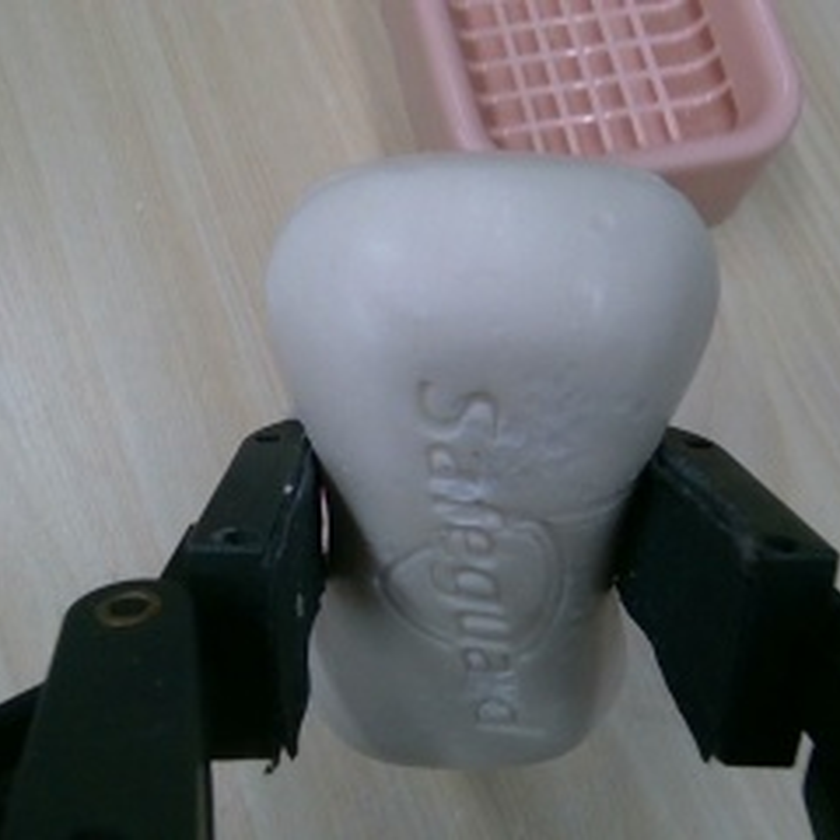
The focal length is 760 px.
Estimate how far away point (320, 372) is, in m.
0.080
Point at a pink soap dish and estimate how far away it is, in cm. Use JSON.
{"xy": [638, 82], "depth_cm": 19.6}
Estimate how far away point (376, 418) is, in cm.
7.8
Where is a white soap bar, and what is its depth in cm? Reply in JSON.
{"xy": [495, 285], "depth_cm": 7.3}
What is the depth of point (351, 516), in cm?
8.6
